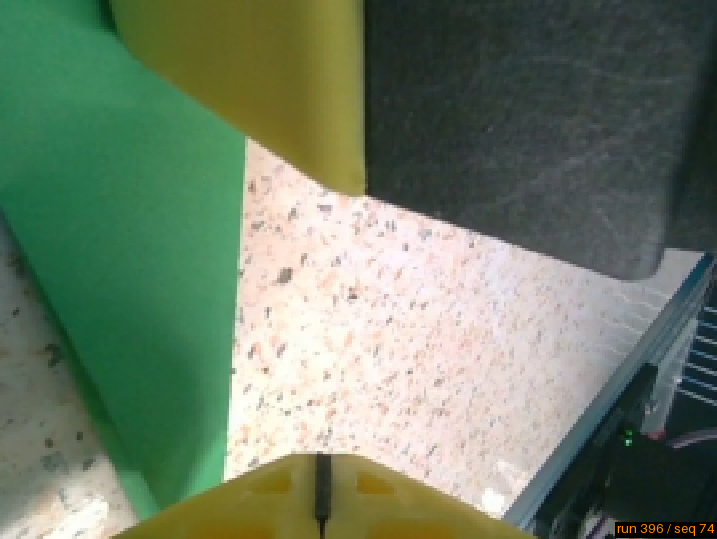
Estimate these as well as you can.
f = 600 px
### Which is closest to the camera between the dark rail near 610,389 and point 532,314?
point 532,314

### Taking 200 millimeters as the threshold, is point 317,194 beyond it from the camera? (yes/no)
No.

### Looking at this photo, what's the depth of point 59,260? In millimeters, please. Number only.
77

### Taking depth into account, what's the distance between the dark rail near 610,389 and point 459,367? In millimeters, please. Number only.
253

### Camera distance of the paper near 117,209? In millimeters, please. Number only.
82

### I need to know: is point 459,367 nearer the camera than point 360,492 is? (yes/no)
No.

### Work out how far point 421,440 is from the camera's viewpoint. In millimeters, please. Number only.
192

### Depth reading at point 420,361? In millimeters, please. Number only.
173

